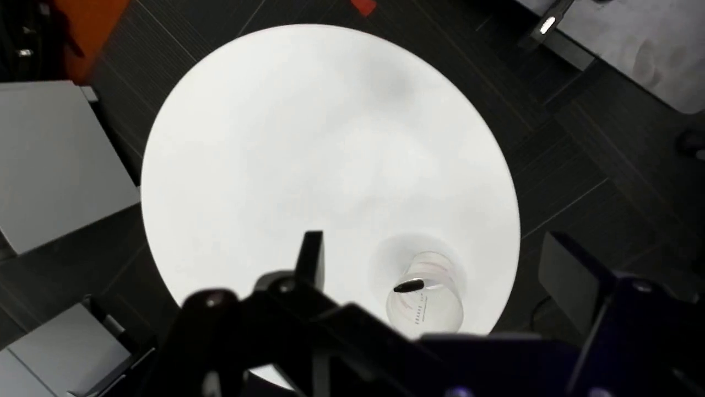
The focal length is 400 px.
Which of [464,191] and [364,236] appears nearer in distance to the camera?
[464,191]

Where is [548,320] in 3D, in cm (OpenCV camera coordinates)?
(63.8, 39.6, 133.6)

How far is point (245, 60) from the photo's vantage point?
54.1 cm

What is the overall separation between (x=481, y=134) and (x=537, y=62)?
76.4 centimetres

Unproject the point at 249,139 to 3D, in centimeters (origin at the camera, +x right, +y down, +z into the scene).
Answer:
(-15.5, -8.9, 58.7)

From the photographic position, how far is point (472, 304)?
59.6 cm

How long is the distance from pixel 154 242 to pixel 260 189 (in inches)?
8.64

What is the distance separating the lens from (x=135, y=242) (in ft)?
4.883

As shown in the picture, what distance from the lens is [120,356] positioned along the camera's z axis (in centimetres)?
155.9

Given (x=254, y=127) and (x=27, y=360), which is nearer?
(x=254, y=127)

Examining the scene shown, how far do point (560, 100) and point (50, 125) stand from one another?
1517 mm

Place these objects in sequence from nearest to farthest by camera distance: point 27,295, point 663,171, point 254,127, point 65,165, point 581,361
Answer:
1. point 581,361
2. point 254,127
3. point 663,171
4. point 65,165
5. point 27,295

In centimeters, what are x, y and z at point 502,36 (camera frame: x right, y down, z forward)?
(41.0, -46.1, 113.2)

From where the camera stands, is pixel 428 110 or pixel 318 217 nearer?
pixel 428 110

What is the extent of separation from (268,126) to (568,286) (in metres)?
0.496

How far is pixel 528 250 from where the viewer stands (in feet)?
4.240

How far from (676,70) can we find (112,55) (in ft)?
5.189

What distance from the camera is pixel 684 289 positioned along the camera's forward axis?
1214mm

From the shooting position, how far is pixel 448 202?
557mm

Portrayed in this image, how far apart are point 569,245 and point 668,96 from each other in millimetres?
432

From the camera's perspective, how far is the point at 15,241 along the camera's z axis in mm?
1057

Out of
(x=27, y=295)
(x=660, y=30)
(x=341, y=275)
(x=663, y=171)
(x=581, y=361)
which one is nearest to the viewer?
(x=581, y=361)

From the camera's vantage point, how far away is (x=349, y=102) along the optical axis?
1.775 ft
